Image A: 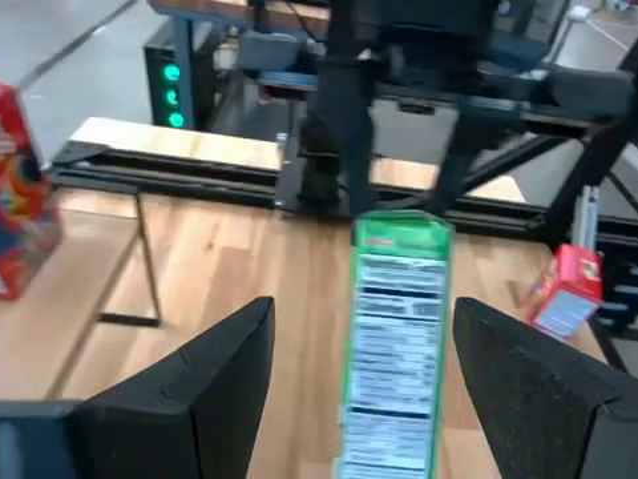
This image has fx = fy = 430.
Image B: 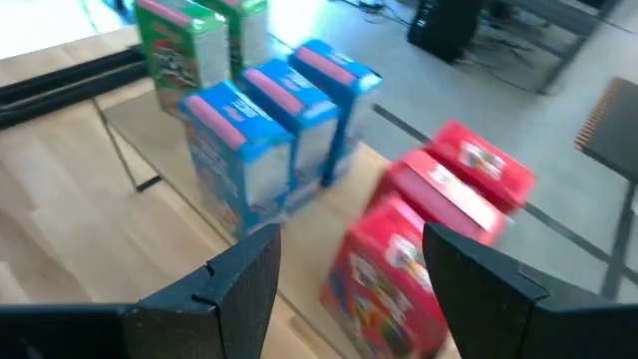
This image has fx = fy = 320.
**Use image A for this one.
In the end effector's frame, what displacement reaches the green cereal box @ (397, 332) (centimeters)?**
To get to the green cereal box @ (397, 332): 1.7 centimeters to the right, 4.0 centimeters down and 5.8 centimeters forward.

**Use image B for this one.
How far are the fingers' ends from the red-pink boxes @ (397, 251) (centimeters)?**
The red-pink boxes @ (397, 251) is 6.6 centimeters away.

